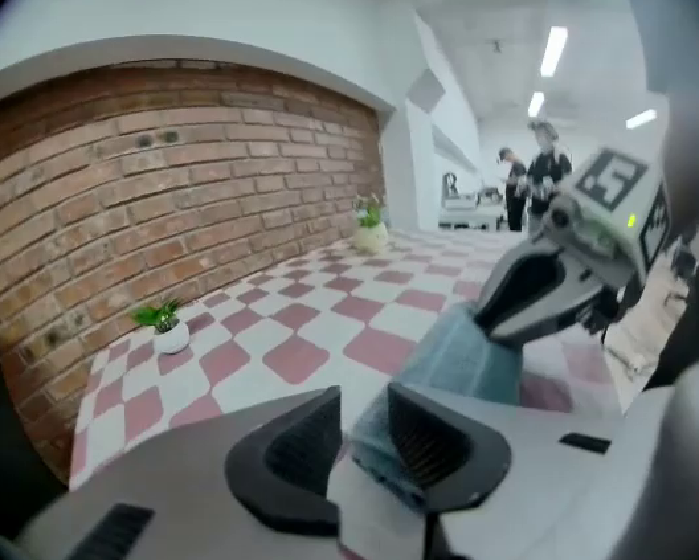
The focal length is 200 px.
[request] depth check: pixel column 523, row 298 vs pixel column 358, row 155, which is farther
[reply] pixel column 358, row 155
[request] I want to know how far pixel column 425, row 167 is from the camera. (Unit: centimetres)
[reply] 115.3
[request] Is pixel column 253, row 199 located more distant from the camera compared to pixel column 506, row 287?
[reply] yes
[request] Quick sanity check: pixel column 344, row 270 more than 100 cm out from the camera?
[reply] no
